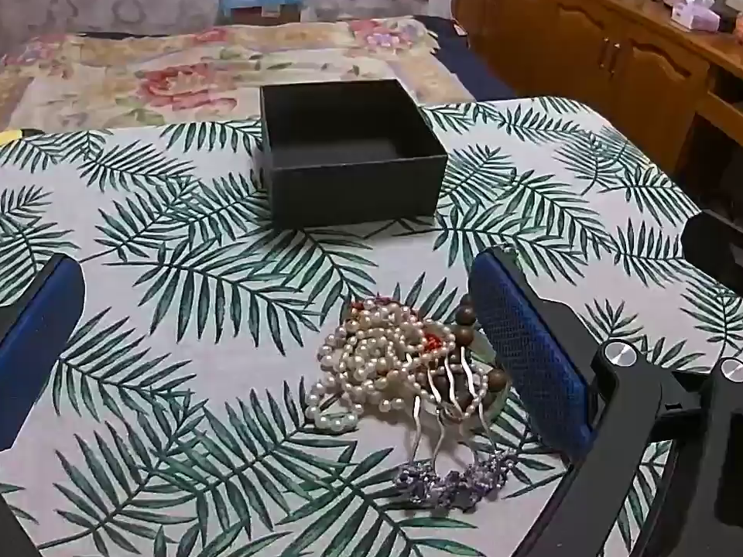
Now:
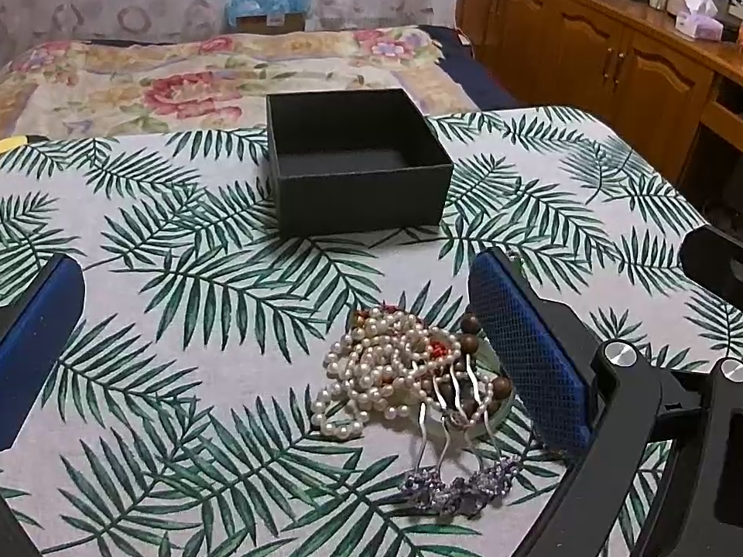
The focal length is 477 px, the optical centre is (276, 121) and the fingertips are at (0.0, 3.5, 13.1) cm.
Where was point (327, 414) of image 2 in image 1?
[321, 406]
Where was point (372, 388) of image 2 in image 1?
[367, 381]
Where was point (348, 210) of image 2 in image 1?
[342, 201]
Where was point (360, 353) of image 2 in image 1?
[354, 346]
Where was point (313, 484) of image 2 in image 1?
[307, 477]
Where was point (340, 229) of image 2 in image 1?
[334, 220]
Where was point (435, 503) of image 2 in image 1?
[430, 496]
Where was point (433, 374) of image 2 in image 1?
[427, 366]
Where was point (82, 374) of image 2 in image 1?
[76, 368]
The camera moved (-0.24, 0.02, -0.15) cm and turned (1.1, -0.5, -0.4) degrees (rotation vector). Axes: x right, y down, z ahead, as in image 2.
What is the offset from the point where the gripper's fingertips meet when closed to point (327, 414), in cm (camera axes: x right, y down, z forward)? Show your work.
In image 1: (321, 406)
Lens distortion: too large to triangulate
Depth ≈ 21.9 cm
Right of the camera ≈ 2.7 cm
Down from the camera ≈ 15.6 cm
From the fingertips = (right, down, depth) - fingertips = (2.7, 15.6, 21.9) - (0.0, 3.5, 13.1) = (2.7, 12.1, 8.8) cm
Would the fingertips close on that exact spot? no
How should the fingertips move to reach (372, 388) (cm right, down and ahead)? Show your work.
In image 1: (367, 381)
Lens distortion: too large to triangulate
Depth ≈ 22.0 cm
Right of the camera ≈ 5.1 cm
Down from the camera ≈ 14.1 cm
From the fingertips = (right, down, depth) - fingertips = (5.1, 14.1, 22.0) - (0.0, 3.5, 13.1) = (5.1, 10.6, 8.9) cm
Would the fingertips close on that exact spot? no
